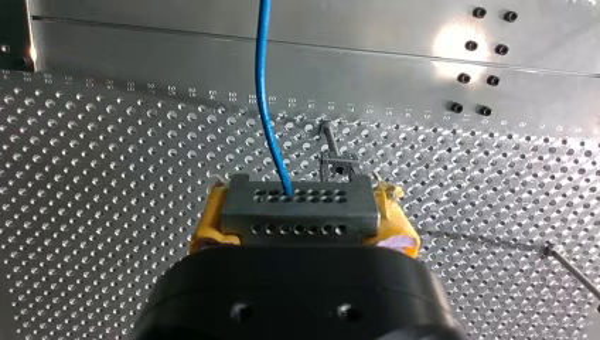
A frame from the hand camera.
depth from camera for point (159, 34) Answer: approximately 423mm
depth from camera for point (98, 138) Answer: approximately 461mm
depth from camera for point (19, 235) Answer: approximately 504mm
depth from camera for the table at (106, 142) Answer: approximately 463mm
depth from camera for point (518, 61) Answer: approximately 435mm
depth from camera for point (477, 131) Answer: approximately 461mm
